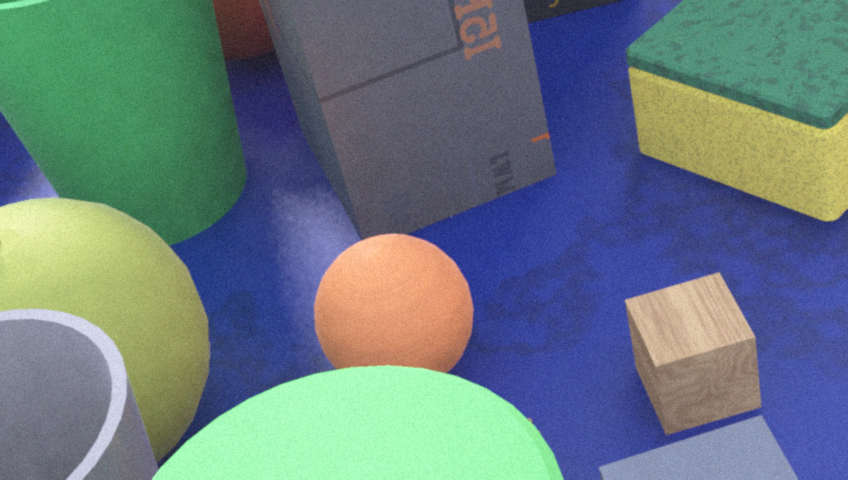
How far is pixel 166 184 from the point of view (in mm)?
456

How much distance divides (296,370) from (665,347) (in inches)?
4.42

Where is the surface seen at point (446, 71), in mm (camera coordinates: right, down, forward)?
(6, -49, 422)

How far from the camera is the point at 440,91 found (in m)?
0.42

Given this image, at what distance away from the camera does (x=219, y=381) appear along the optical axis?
419 mm

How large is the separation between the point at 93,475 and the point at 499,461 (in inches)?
3.45

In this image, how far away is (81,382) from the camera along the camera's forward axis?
0.31m

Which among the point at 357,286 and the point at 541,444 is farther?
the point at 357,286

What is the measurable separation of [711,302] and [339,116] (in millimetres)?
120

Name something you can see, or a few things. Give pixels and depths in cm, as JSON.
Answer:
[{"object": "ball", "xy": [393, 306], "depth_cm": 37.2}]

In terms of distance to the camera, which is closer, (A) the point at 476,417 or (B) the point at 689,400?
(A) the point at 476,417

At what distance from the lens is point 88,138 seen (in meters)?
0.44

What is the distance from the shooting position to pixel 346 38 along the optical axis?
0.40 m

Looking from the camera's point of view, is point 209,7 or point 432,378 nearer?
point 432,378

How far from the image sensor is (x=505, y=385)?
1.295ft

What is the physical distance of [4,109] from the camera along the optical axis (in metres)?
0.44

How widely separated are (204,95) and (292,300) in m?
0.07

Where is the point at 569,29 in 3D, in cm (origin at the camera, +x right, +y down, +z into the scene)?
(5.2, -7.5, 51.9)
